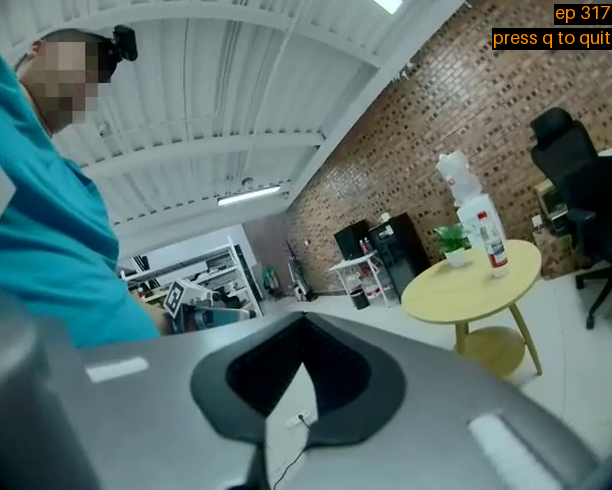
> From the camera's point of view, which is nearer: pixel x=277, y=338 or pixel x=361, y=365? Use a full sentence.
Between pixel x=277, y=338 and pixel x=361, y=365, the one more in the foreground is pixel x=361, y=365.
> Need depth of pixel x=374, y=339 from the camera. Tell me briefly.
From the lens, pixel x=374, y=339 is about 75 millimeters away.
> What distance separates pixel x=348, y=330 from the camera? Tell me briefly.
Pixel x=348, y=330 appears at a camera distance of 85 millimeters.
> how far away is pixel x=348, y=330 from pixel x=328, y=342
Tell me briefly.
The distance separating pixel x=328, y=342 and pixel x=348, y=330 is roughly 11 millimeters.
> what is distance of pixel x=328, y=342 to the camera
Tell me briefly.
Pixel x=328, y=342 lies at roughly 83 millimeters from the camera.
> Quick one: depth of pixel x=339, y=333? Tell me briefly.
The depth at pixel x=339, y=333 is 82 millimeters.
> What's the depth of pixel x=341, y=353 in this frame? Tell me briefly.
Pixel x=341, y=353 appears at a camera distance of 75 millimeters.
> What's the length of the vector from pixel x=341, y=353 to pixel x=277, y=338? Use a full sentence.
Pixel x=277, y=338 lies at a distance from pixel x=341, y=353 of about 32 millimeters.
